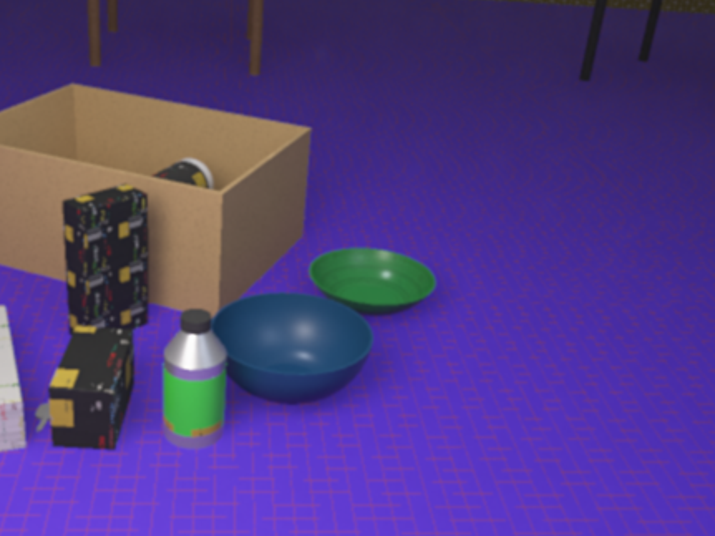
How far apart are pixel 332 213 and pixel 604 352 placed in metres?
0.52

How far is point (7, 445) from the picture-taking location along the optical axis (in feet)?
2.91

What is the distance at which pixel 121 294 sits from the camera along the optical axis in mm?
1086

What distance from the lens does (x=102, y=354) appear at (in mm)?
935

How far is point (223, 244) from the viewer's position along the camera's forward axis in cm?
112.8

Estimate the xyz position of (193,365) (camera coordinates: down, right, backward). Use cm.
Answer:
(9.4, -15.8, -88.3)

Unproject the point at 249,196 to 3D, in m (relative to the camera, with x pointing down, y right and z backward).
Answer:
(-0.090, -0.137, -1.179)

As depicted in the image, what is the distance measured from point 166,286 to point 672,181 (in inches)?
42.63

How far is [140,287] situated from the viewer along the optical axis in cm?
110.6

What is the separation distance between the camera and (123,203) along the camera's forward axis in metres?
1.04

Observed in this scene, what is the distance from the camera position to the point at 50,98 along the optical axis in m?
1.39

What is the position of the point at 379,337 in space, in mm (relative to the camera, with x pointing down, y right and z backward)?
(87, 26, -1166)

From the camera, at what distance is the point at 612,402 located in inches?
42.74

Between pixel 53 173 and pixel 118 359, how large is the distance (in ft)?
1.11

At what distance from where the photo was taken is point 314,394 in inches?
38.05
